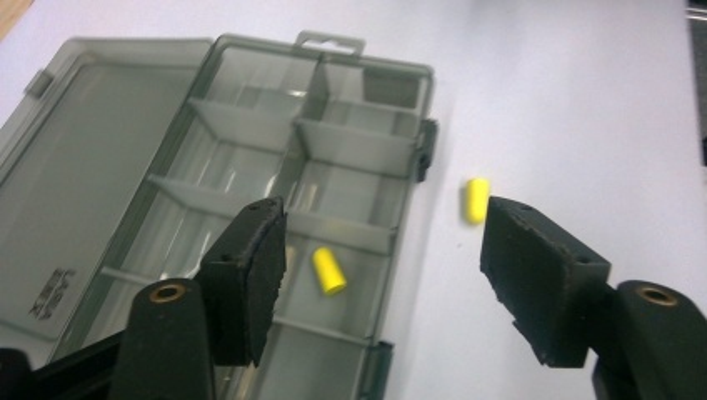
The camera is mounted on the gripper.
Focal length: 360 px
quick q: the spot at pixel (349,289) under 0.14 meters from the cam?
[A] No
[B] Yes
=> A
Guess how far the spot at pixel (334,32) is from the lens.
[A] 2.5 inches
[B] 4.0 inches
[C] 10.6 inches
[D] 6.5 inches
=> C
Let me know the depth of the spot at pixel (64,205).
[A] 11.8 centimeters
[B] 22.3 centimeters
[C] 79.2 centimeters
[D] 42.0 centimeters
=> B
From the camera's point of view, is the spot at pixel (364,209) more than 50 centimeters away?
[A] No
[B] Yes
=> A
